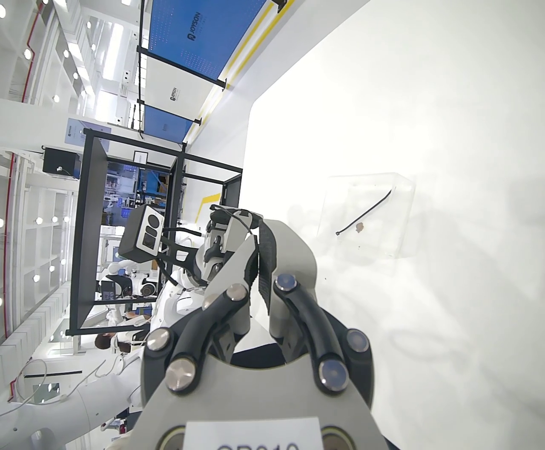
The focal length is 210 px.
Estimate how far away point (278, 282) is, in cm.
8.6
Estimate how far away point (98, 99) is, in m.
3.928
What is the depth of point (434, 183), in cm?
20.9
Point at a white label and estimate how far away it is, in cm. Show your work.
Position in the image: (290, 433)
Opposite edges: (185, 433), (320, 433)
Size in pixels = 320 - 185 = 135 px
Real size ≈ 3.3 cm
Distance from the camera = focal length * real size / size in pixels = 210 * 3.3 / 135 = 5.1 cm
